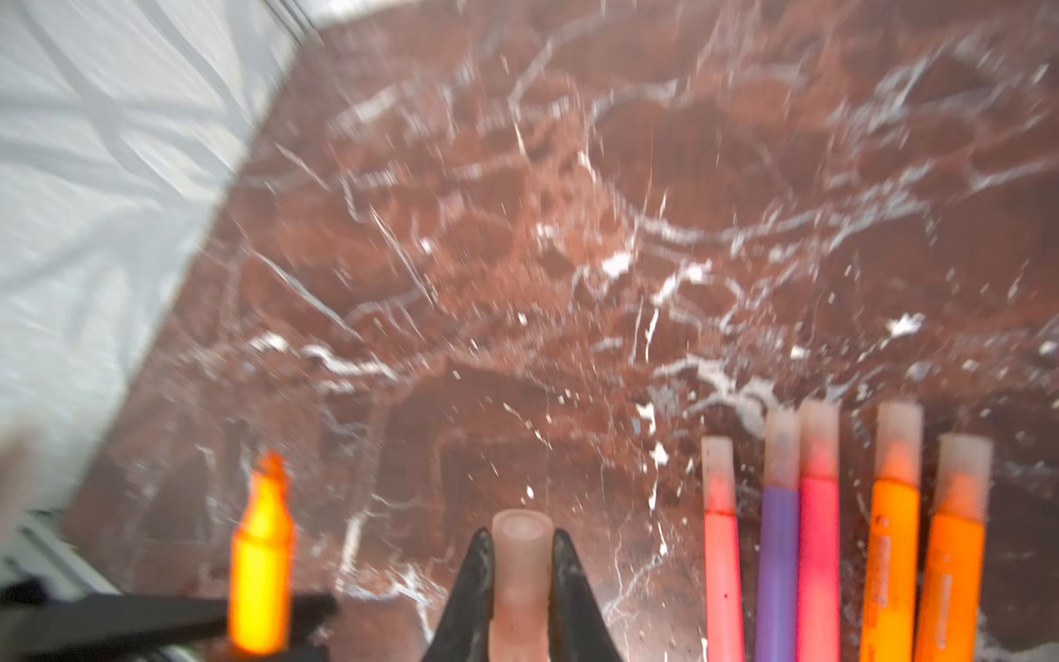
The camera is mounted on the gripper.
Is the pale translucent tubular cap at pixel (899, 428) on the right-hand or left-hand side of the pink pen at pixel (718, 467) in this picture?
Right.

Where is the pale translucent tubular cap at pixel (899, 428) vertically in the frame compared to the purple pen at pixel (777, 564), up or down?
Up.

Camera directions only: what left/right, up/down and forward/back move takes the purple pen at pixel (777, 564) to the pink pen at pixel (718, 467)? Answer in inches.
0.6 in to the left, 1.4 in up and 0.8 in forward.

